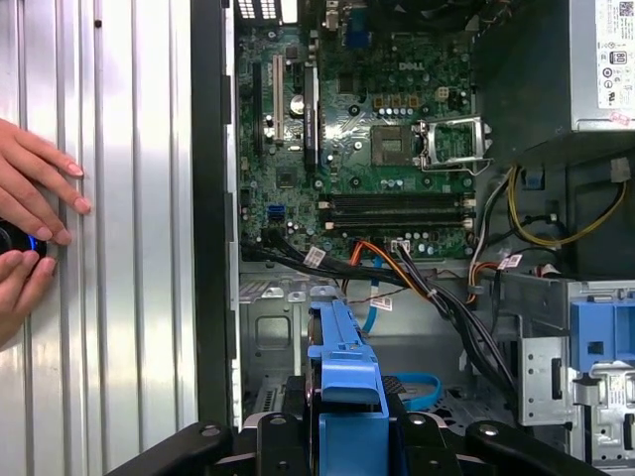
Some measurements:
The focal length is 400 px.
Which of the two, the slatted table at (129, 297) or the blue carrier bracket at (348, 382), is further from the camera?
The slatted table.
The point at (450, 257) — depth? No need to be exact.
16 inches.
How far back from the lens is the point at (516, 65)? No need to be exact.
13 inches.
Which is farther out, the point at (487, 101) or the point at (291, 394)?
The point at (487, 101).
